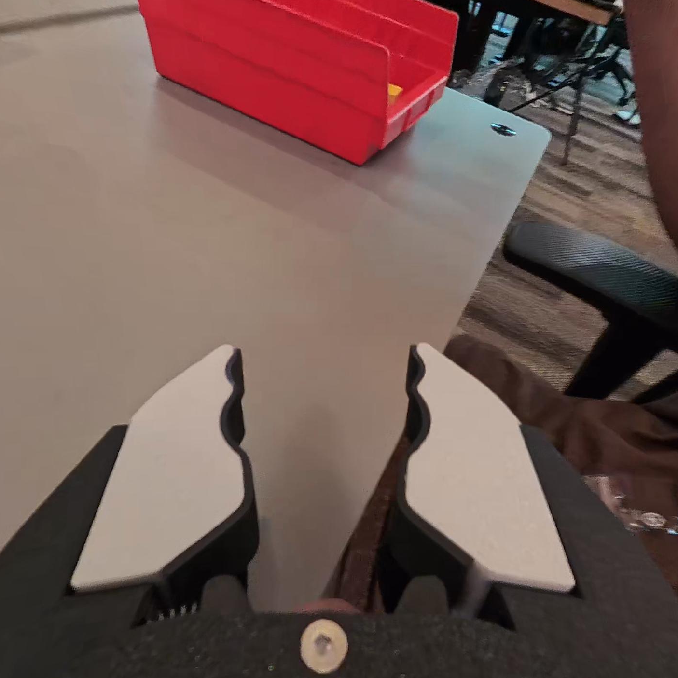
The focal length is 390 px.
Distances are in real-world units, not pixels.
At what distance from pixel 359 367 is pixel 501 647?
209 mm

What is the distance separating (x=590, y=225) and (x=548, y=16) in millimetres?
944

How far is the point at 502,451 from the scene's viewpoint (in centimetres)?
8.2

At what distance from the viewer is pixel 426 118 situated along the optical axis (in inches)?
21.75

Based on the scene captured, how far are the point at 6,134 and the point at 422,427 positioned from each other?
1.423ft

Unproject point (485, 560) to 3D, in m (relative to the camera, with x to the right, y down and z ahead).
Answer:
(0.024, 0.036, 0.060)

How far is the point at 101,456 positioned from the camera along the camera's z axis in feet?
0.257

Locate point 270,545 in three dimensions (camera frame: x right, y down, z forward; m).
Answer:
(-0.033, 0.098, 0.173)

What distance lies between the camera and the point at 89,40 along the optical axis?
1.620ft

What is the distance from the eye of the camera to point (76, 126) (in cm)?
36.9

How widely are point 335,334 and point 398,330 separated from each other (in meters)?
0.048

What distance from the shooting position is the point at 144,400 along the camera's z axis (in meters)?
0.208

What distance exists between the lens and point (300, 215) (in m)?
0.351

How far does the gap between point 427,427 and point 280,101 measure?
42.5cm

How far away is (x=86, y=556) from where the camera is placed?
0.059 m

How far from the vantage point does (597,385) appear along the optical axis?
0.439m

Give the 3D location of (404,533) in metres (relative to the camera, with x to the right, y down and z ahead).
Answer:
(0.012, 0.036, 0.069)

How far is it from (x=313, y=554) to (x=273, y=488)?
0.038m
